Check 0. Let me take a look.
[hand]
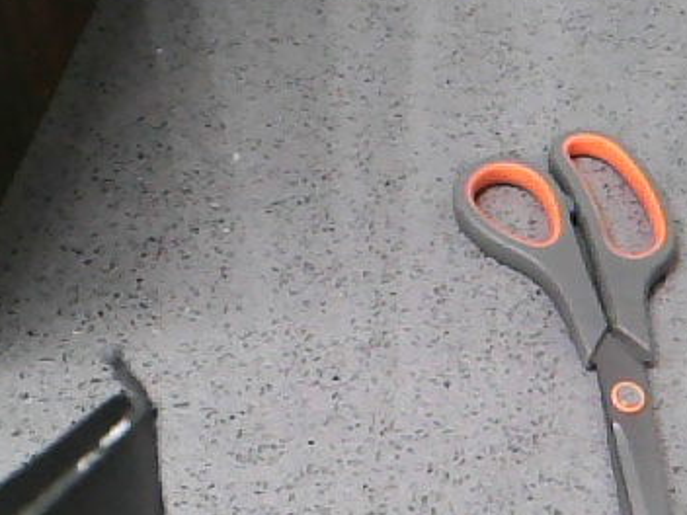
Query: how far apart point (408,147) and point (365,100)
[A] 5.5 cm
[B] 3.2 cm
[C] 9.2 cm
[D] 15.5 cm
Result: B
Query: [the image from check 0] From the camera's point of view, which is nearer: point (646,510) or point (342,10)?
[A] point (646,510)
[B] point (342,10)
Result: A
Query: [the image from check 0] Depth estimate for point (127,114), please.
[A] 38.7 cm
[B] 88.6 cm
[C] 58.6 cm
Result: A
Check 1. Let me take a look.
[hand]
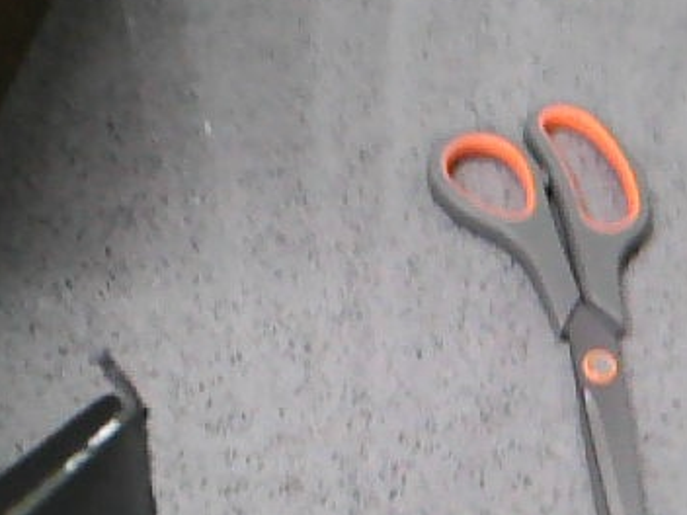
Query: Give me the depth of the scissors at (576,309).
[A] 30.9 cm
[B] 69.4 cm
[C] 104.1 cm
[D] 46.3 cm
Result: A
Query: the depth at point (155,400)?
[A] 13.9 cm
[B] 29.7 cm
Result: B
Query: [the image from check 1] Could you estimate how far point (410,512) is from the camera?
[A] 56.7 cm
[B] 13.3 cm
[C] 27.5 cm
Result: C
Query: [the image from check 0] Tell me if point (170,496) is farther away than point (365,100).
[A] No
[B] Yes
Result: A
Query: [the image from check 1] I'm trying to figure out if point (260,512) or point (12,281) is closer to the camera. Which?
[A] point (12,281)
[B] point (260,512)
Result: B
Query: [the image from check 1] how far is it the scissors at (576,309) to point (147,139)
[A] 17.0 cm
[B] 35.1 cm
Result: A
